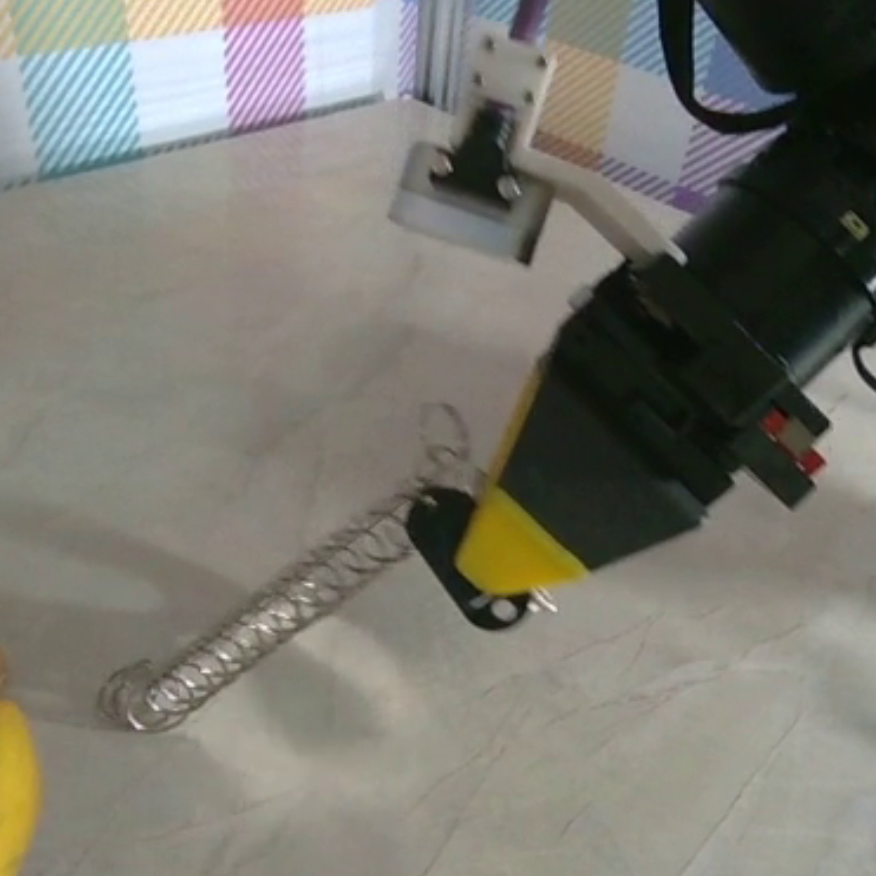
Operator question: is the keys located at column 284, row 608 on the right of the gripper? Nope
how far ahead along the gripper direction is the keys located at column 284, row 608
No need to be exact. 184 mm
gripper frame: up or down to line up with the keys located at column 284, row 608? Down
